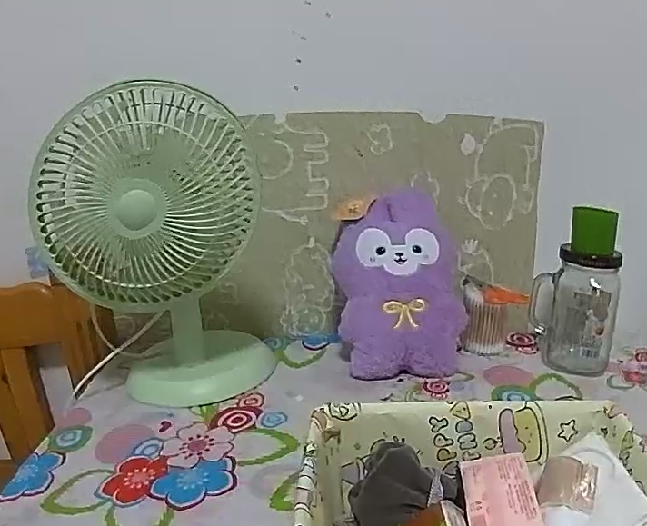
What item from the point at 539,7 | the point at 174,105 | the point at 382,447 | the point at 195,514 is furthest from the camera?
the point at 539,7

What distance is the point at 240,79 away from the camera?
0.653 metres

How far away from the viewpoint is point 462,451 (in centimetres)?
32.1

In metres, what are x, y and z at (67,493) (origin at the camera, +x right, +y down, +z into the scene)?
(-0.222, 0.177, 0.407)

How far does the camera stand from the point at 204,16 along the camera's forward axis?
0.634 metres

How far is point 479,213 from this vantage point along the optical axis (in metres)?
0.681

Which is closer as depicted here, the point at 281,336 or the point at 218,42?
the point at 218,42

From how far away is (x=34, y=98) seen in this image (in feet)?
2.149

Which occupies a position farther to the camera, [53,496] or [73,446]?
[73,446]

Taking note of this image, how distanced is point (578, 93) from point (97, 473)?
2.226 ft

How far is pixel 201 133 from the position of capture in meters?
0.463

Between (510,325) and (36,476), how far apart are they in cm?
53.7

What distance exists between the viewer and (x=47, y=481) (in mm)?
424

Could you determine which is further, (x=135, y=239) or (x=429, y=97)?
(x=429, y=97)

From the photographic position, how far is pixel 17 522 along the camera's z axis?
36.8 centimetres

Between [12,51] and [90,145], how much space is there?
1.153ft

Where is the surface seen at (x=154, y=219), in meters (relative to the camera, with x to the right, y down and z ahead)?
(-0.142, -0.042, 0.463)

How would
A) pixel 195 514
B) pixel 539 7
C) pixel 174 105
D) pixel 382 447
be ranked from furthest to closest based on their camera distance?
1. pixel 539 7
2. pixel 174 105
3. pixel 195 514
4. pixel 382 447

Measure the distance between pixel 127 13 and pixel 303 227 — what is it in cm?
36.8

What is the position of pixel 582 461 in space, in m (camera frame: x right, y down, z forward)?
(0.148, 0.109, 0.281)

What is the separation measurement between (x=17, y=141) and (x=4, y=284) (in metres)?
0.200

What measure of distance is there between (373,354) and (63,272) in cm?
32.3

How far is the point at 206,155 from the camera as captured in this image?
46.6cm
